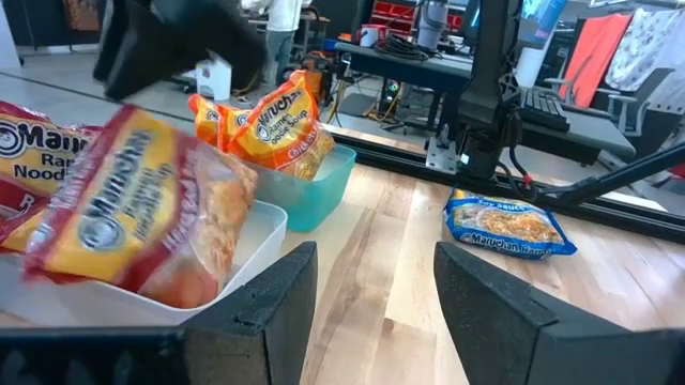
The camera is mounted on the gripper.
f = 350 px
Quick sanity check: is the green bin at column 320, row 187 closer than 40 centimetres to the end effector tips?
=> yep
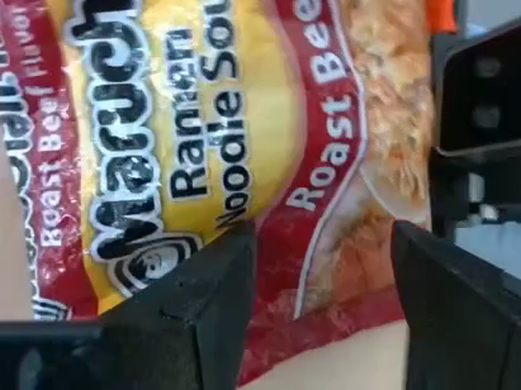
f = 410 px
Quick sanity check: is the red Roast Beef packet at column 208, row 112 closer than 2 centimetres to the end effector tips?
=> nope
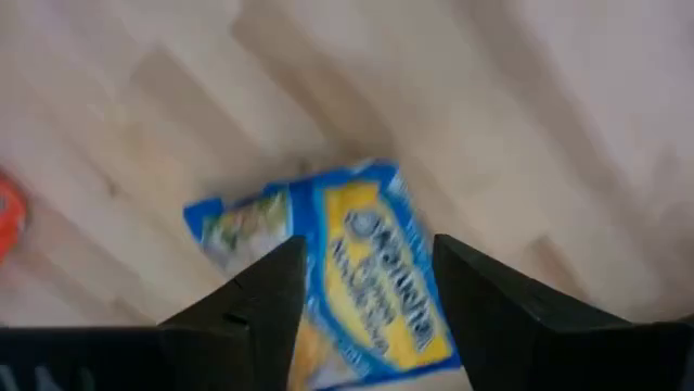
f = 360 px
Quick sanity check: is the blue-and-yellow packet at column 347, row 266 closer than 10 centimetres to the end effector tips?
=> yep
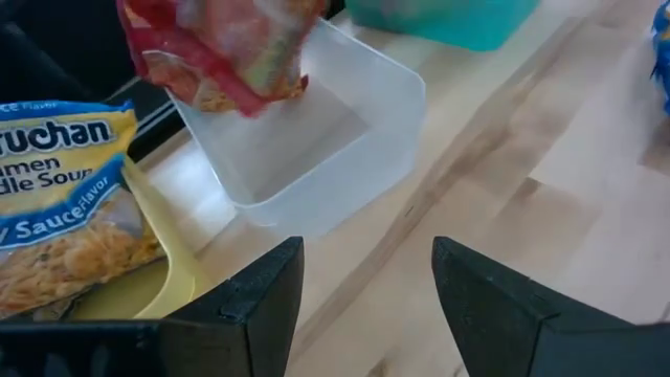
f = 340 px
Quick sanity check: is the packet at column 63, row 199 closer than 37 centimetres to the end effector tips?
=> yep
